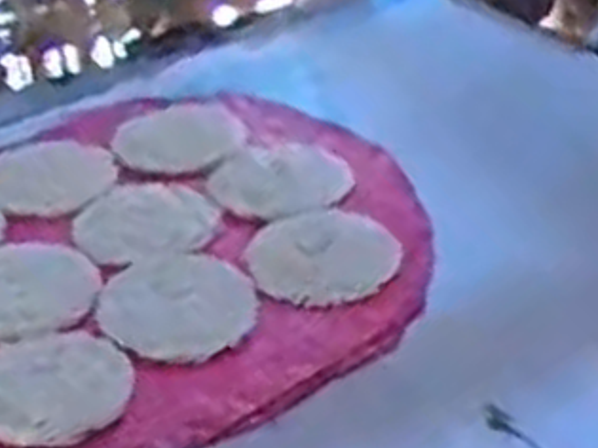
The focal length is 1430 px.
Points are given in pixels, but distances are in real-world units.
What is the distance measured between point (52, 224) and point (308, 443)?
0.746 feet

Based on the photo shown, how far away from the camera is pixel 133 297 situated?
0.753 m

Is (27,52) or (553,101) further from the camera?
(27,52)

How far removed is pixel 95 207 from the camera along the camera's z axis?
2.679 feet

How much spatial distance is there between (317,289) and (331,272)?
0.015 m

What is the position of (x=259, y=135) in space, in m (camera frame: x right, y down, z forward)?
(-0.025, -0.055, 0.893)

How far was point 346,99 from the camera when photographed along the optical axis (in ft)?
3.075

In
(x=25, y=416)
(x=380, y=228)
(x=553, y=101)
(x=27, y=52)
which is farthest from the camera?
(x=27, y=52)

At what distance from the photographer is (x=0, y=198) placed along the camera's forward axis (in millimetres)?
847

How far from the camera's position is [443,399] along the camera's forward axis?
2.265 ft

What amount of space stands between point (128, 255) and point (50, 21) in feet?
1.422

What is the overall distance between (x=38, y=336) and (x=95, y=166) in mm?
162

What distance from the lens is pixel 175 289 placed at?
0.760 metres

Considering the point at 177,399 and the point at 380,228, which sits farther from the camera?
the point at 380,228

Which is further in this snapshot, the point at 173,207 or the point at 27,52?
the point at 27,52

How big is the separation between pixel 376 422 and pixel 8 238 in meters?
0.238

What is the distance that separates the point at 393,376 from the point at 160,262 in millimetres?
156

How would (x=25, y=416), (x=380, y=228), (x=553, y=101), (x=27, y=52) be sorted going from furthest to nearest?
1. (x=27, y=52)
2. (x=553, y=101)
3. (x=380, y=228)
4. (x=25, y=416)

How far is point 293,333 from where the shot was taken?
0.724m

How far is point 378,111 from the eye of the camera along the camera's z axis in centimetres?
93.8

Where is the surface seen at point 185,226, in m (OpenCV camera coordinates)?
(-0.064, 0.002, 0.804)

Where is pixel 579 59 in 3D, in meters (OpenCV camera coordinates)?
(0.198, -0.115, 1.006)

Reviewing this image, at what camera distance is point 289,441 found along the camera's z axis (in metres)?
0.664
